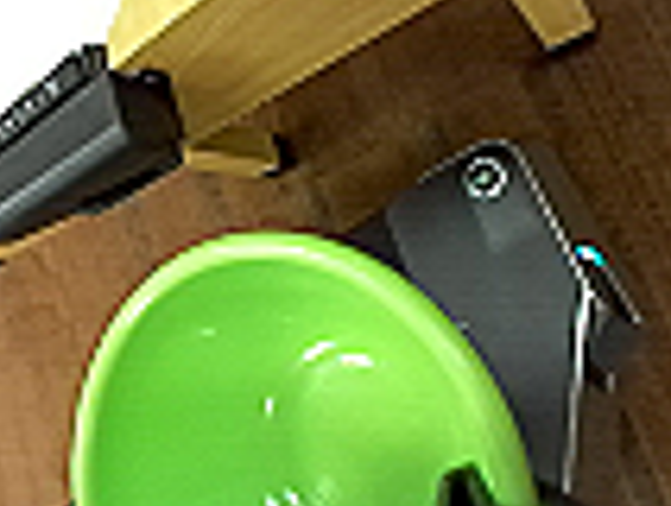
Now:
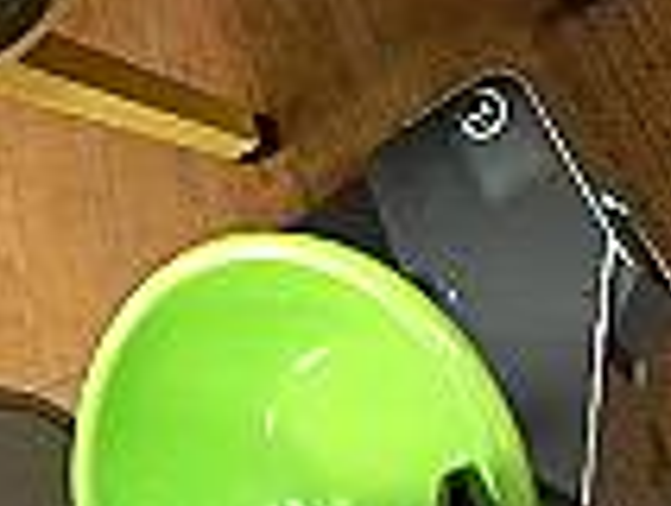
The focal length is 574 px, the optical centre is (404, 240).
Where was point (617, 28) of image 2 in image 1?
[595, 77]
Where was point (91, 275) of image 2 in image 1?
[123, 272]
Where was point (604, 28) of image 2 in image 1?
[584, 76]
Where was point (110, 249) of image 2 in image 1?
[136, 247]
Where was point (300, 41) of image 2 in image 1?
hidden
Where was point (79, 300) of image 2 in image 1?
[111, 293]
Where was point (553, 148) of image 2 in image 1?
[541, 213]
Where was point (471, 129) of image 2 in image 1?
[475, 190]
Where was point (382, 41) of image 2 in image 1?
[388, 72]
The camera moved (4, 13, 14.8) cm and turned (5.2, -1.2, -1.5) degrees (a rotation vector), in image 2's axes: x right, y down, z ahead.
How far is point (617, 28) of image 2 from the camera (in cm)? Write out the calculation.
In image 1: (595, 77)
Lens distortion: small
With the camera's turn undone = (595, 77) rotated by (-5.2, 1.2, 1.5) degrees = (608, 136)
Shift in y = 136 − 28 = 108 px
Pixels from centre = 136 − 240 = -104 px
Depth = (focal length × move down − pixels from centre × move ahead) / shift = (574 × 13 − (-104) × 14.8) / 108 = (7462 − (-1539.2)) / 108 = 9001.2 / 108 = 83.3 cm
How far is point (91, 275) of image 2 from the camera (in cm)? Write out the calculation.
In image 1: (123, 272)
Lens distortion: small
With the camera's turn undone = (123, 272) rotated by (-5.2, 1.2, 1.5) degrees = (134, 317)
Shift in x = 134 − 91 = 43 px
Pixels from centre = 134 − 404 = -270 px
Depth = (focal length × move right − pixels from centre × move ahead) / shift = (574 × 4 − (-270) × 14.8) / 43 = (2296 − (-3996)) / 43 = 6292 / 43 = 146.3 cm
